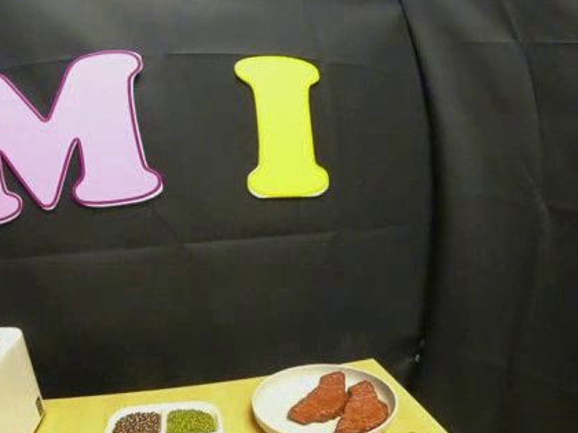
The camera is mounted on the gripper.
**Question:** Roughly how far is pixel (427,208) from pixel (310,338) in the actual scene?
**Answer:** 17.8 inches

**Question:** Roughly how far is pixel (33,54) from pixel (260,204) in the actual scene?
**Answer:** 20.1 inches

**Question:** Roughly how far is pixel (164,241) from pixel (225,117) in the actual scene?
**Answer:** 11.2 inches

